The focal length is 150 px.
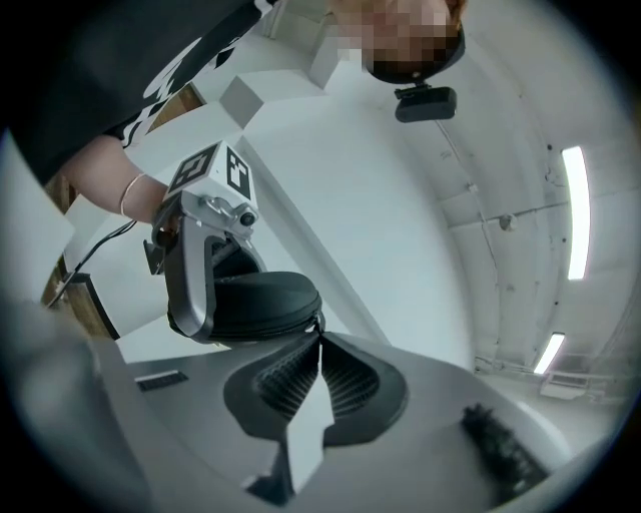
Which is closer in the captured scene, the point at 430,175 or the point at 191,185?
the point at 191,185

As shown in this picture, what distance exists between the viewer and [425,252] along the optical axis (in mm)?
1229

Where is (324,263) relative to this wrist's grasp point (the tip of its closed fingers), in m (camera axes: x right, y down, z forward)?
(0.018, -0.009, 0.810)

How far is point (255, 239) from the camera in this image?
0.77 metres

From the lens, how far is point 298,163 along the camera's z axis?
31.74 inches

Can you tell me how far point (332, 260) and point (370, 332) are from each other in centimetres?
68.1

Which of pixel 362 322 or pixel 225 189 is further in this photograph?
pixel 362 322

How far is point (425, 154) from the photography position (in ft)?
4.17

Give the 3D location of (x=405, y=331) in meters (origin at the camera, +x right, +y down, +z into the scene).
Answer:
(0.660, 0.601, 1.044)

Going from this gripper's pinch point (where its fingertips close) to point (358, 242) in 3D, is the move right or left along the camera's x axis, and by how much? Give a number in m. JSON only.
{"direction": "right", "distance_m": 0.228}

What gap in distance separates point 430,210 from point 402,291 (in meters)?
0.95

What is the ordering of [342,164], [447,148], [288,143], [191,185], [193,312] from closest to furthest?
[193,312] < [191,185] < [288,143] < [342,164] < [447,148]

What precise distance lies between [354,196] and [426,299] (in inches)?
43.35

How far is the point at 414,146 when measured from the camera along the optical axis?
4.276 ft

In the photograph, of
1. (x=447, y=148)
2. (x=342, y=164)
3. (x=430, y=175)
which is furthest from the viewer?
(x=430, y=175)

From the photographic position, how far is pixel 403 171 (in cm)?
122.4

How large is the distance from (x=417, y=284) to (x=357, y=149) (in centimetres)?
119.0

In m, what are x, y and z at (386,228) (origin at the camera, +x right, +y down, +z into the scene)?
(0.460, -0.194, 1.033)

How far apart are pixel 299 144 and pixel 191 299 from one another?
104.4cm

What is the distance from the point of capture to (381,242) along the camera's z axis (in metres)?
1.00

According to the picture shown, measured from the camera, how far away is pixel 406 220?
3.759ft

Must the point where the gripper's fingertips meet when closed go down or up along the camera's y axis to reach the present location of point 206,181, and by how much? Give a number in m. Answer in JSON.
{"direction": "up", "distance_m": 0.119}

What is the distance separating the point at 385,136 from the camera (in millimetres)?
1200

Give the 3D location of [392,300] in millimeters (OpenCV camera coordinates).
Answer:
(498, 316, 1000)

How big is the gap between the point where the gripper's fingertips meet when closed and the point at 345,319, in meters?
0.96

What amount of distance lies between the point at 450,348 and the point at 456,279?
0.92 meters

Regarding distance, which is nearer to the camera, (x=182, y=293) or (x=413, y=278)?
(x=182, y=293)
